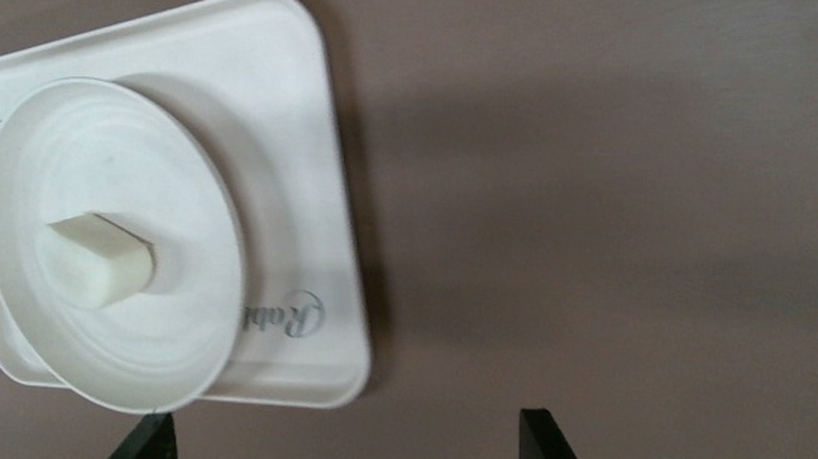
<question>At which pixel can you see the bun, and how far away, in centimetres?</question>
<answer>(99, 263), 32 cm</answer>
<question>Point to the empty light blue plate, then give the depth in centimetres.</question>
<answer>Can't see any empty light blue plate</answer>
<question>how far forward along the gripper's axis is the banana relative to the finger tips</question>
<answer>Not in view</answer>
